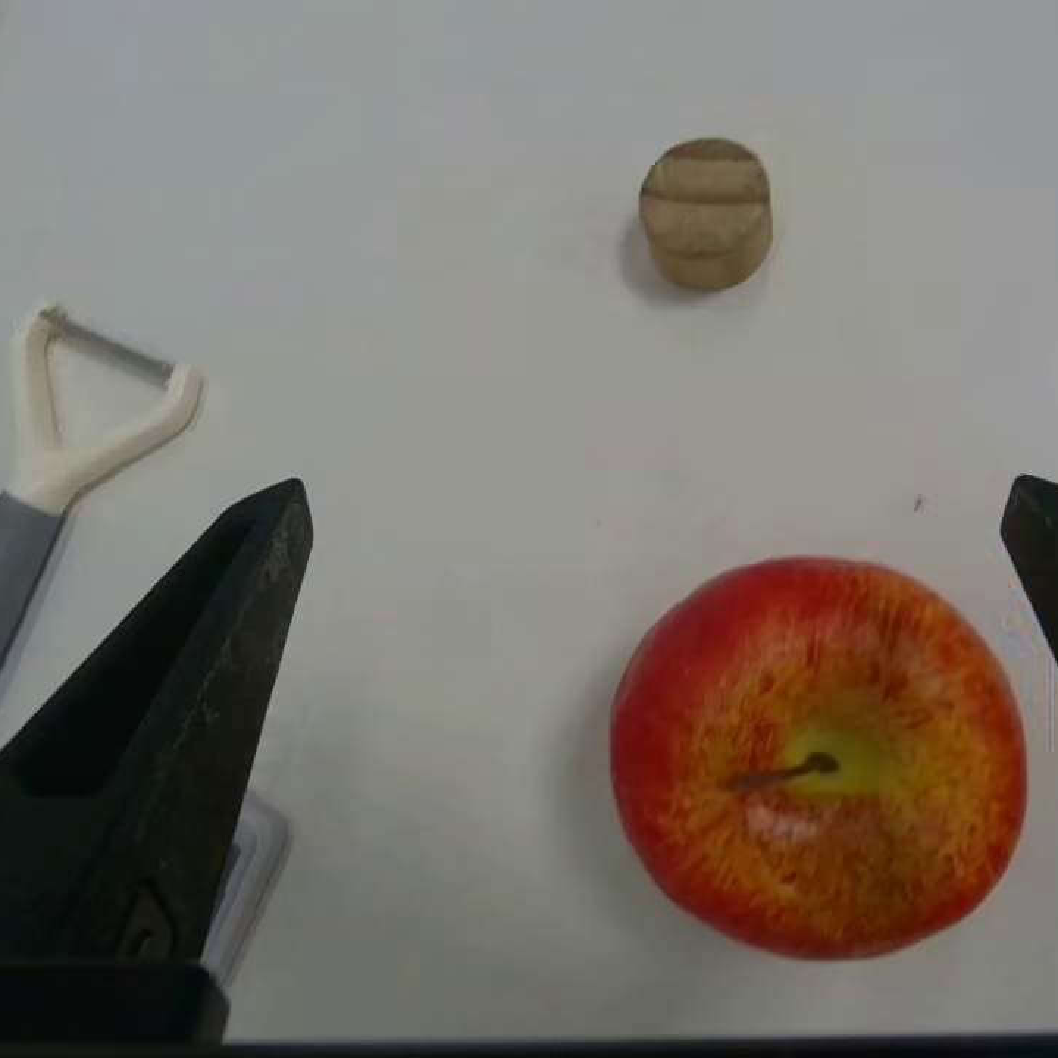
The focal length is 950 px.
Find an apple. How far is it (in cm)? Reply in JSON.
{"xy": [816, 725], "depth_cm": 16.4}
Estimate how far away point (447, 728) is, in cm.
25.2
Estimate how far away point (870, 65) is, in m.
0.246
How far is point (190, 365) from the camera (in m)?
0.287
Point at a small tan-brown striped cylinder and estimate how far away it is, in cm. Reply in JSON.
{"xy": [706, 215], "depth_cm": 22.9}
